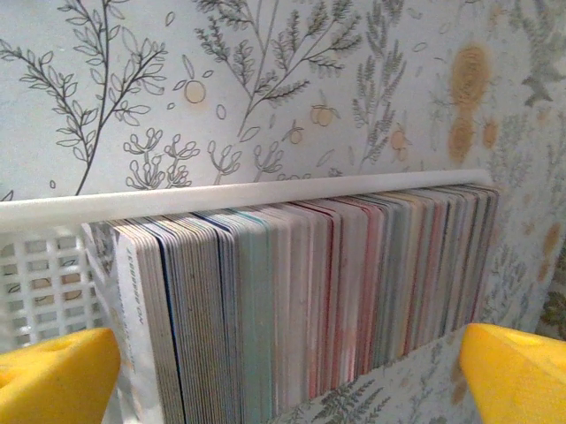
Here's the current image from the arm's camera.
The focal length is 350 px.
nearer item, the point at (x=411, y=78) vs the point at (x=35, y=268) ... The point at (x=35, y=268)
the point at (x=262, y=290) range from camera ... 12 cm
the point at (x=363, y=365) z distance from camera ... 16 cm
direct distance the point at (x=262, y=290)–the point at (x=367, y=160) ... 12 cm
